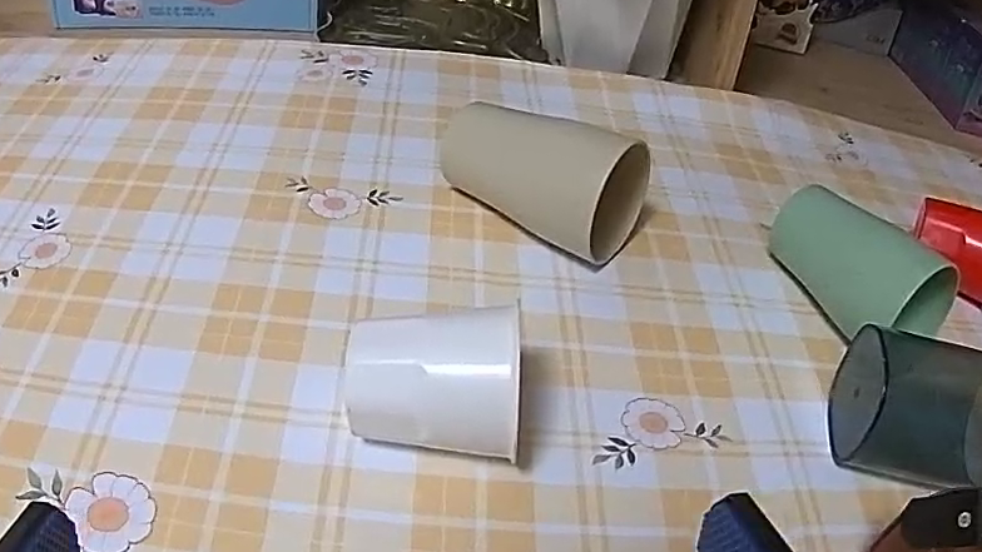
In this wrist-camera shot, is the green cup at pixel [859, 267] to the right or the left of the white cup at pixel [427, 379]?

right

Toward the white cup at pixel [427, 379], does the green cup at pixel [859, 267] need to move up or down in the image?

down

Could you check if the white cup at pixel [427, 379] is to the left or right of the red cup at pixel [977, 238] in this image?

left

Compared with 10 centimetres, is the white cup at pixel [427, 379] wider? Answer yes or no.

no

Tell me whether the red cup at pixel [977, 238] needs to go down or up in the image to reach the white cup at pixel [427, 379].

down

